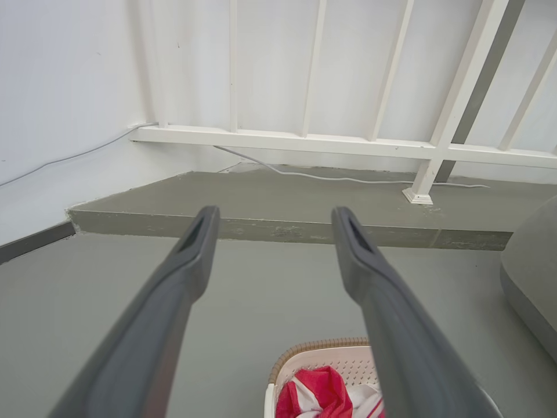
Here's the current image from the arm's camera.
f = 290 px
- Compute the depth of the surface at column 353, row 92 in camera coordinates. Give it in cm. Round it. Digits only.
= 94
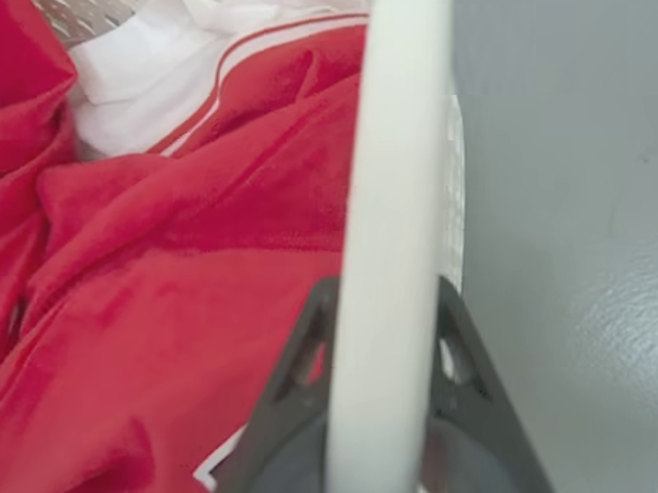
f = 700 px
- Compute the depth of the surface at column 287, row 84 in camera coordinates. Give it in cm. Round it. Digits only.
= 19
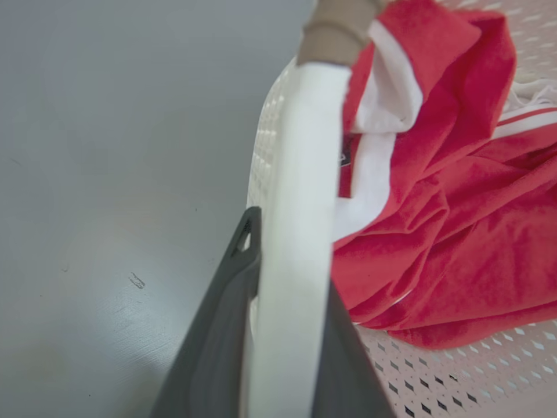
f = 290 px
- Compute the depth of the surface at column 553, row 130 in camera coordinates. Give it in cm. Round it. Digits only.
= 17
